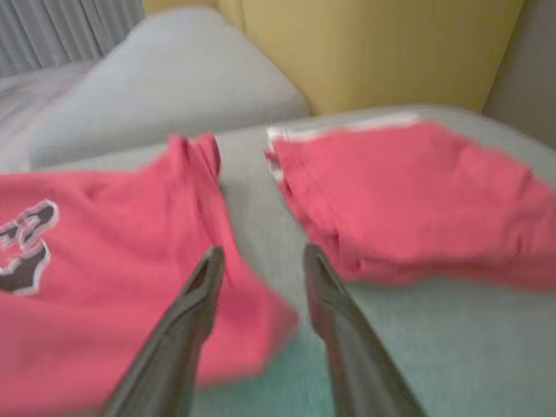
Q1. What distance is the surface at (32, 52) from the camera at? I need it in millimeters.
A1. 2789

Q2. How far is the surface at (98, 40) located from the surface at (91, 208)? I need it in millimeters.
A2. 3645

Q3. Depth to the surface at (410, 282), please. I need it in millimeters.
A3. 168

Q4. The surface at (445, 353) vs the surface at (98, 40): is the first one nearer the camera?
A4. yes

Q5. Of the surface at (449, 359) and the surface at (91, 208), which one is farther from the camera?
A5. surface at (91, 208)

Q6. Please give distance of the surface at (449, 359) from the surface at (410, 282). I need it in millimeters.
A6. 44

